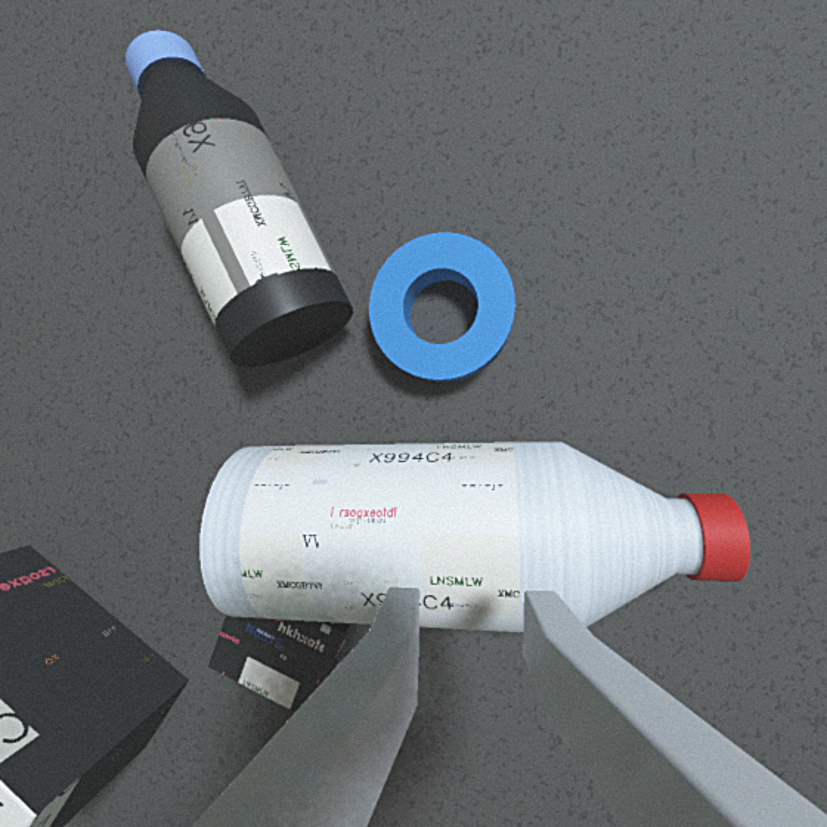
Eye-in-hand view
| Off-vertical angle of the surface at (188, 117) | 72 degrees |
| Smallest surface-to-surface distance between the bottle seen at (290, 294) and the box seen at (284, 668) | 10.1 cm |
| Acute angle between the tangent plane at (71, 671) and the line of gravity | 0 degrees |
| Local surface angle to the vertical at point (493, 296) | 90 degrees |
